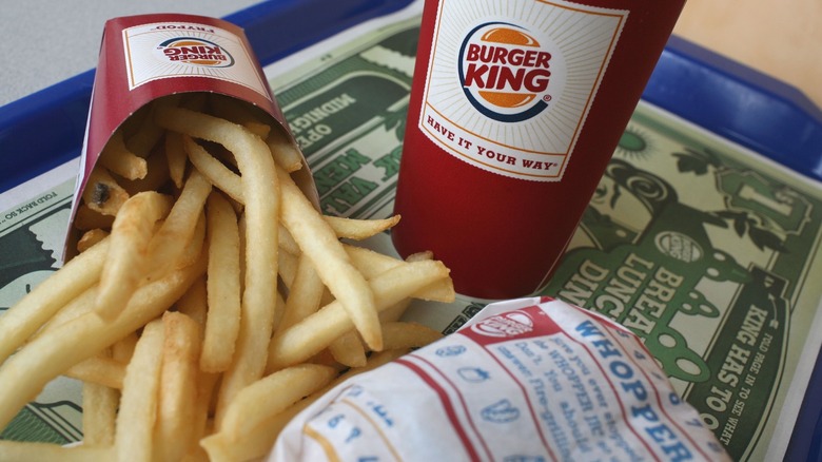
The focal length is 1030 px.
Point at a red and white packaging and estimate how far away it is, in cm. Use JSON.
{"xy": [168, 73], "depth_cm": 38.5}
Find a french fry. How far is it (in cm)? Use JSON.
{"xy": [254, 232], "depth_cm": 35.9}
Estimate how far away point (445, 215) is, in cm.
42.6
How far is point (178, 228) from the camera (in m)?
0.355
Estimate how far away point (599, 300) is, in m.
0.463
